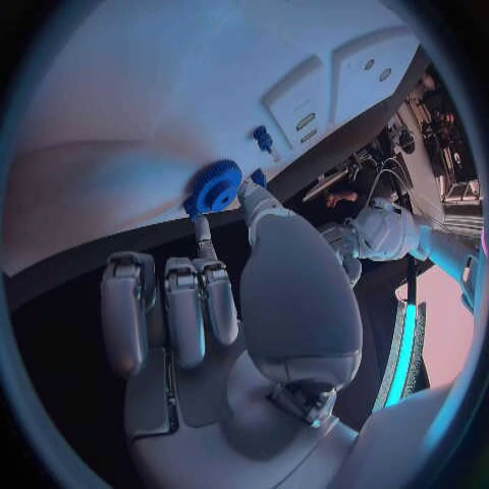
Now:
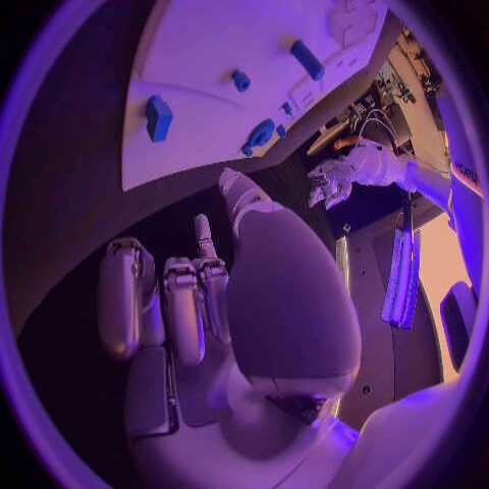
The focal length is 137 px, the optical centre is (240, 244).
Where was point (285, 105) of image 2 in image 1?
[260, 132]
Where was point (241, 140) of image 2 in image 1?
[175, 195]
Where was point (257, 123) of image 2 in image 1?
[199, 166]
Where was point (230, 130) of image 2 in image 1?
[130, 185]
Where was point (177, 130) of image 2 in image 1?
out of view
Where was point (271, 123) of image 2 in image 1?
[230, 167]
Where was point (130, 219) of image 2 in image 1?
[40, 287]
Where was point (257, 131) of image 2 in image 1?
[199, 182]
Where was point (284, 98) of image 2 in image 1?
[255, 114]
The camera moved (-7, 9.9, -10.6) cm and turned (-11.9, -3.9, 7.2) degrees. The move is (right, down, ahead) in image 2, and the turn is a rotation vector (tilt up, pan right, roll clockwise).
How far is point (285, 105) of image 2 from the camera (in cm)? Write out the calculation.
Match in image 1: (260, 132)
Lens distortion: too large to triangulate
Depth by eye ≈ 19.5 cm
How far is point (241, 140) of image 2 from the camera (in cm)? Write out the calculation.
Match in image 1: (175, 195)
Lens distortion: too large to triangulate
Depth by eye ≈ 23.4 cm
